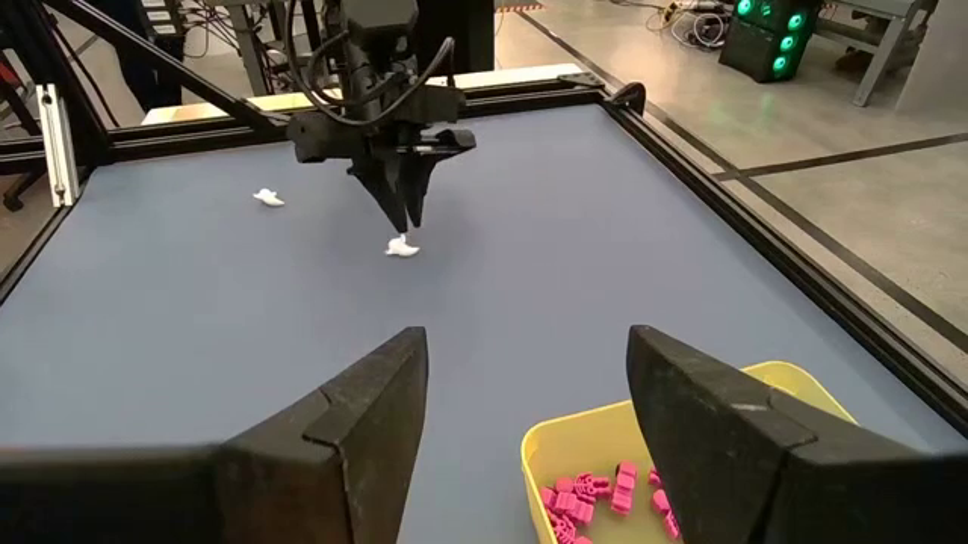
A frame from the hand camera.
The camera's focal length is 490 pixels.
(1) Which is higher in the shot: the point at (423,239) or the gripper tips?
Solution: the point at (423,239)
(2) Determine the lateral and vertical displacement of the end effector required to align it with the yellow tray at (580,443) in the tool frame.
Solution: right 4.7 cm and down 14.3 cm
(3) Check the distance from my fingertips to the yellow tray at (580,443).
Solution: roughly 20.6 cm
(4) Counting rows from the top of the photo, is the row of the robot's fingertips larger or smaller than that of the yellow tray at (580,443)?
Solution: smaller
